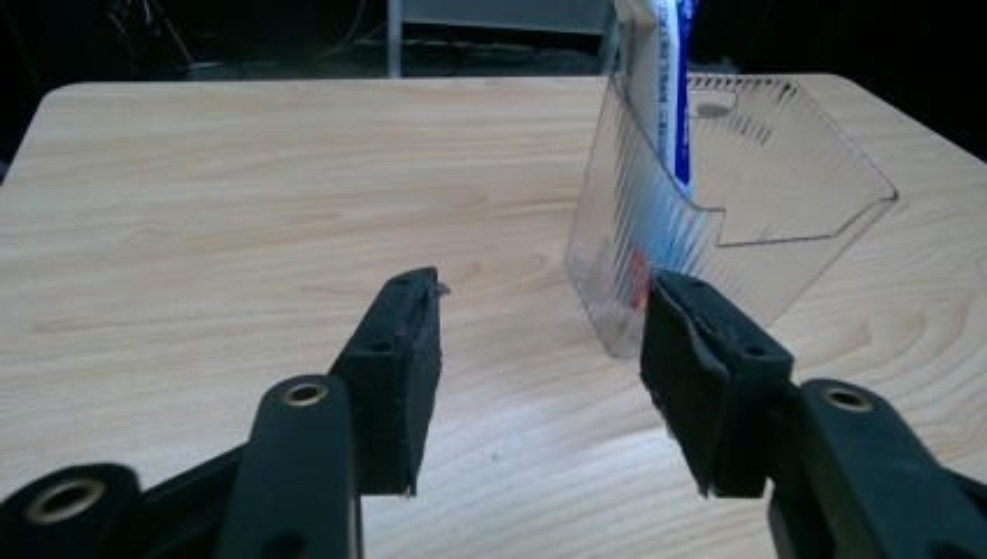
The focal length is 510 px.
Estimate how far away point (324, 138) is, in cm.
36.7
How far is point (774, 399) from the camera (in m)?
0.072
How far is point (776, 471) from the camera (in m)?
0.072
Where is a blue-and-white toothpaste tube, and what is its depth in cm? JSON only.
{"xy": [652, 94], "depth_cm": 20.6}
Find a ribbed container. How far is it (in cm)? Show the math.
Position in the image: (792, 192)
Opposite edges: (584, 306), (804, 90)
Apparent span = √((804 − 584)² + (306 − 90)²) = 308 px
True span ≈ 15.8 cm
Depth = focal length × true span ÷ apparent span = 510 × 15.8 ÷ 308 = 26.2 cm
